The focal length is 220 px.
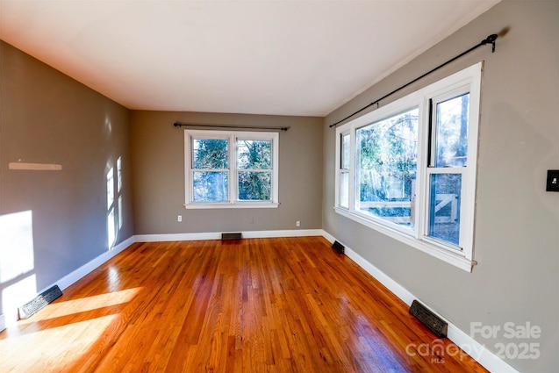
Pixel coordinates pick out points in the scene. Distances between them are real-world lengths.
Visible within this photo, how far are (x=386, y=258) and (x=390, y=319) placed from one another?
2.38 feet

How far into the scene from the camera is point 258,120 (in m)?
4.27

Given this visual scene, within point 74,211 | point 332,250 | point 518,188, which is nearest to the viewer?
point 518,188

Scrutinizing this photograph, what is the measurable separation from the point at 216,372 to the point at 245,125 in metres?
3.68

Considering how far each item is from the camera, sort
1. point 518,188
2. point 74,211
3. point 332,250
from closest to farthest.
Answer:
point 518,188 < point 74,211 < point 332,250

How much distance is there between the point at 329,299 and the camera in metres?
2.27

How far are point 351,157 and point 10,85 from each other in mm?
3773

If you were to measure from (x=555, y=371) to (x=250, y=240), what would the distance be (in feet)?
12.2

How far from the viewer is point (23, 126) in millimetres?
2036

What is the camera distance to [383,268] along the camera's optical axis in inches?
103

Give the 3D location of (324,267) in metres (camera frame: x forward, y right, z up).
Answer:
(3.05, 0.62, -1.12)

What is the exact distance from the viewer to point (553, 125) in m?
1.16

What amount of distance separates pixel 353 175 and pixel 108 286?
3472 millimetres

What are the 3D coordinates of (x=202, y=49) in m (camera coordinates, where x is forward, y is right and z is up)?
(2.01, -0.71, 1.26)

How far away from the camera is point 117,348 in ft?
5.35

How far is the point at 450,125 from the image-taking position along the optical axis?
181 cm

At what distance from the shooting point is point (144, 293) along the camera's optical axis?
239 centimetres

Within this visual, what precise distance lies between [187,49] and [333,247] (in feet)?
11.2

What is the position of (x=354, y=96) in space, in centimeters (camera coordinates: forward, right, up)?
(321, 110, 133)

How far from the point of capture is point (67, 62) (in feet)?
7.39

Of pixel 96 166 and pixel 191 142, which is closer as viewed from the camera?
pixel 96 166

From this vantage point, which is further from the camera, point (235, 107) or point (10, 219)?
point (235, 107)

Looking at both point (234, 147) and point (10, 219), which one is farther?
point (234, 147)
